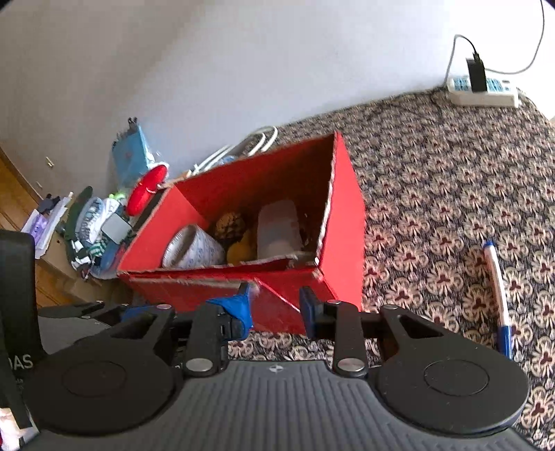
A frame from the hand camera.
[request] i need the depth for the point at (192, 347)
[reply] Approximately 62 millimetres.
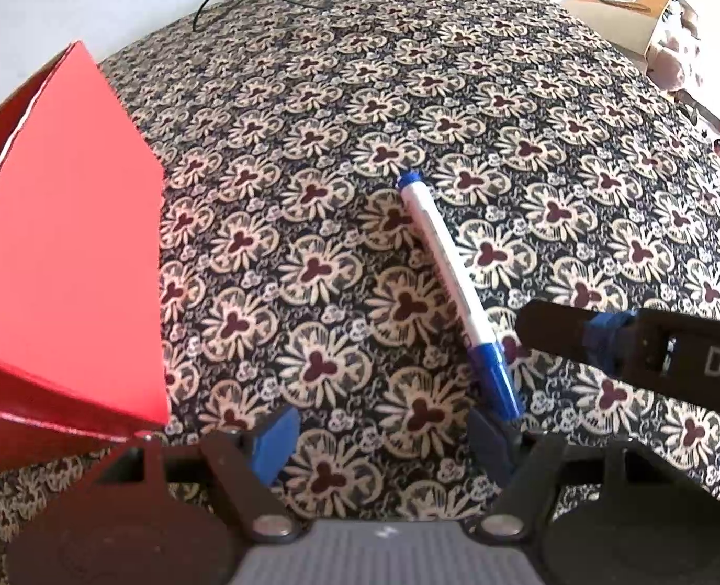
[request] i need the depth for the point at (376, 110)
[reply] Approximately 241 millimetres.
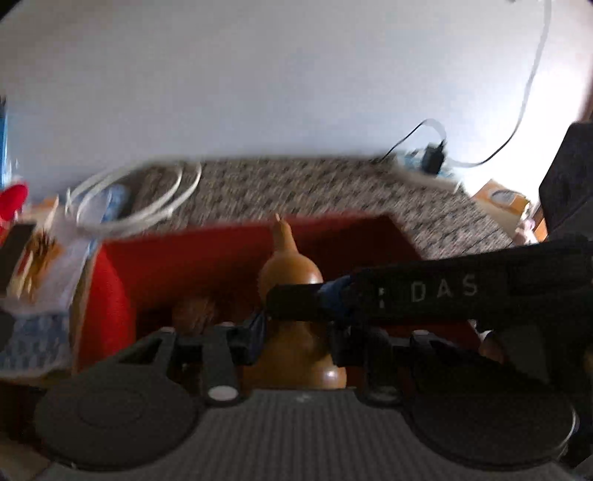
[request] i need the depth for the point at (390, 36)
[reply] Approximately 452 millimetres.
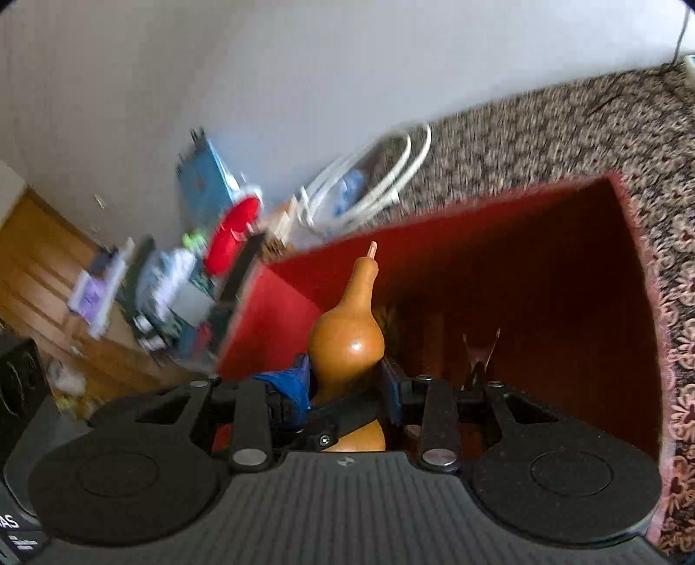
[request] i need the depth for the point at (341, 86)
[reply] Approximately 508 millimetres.
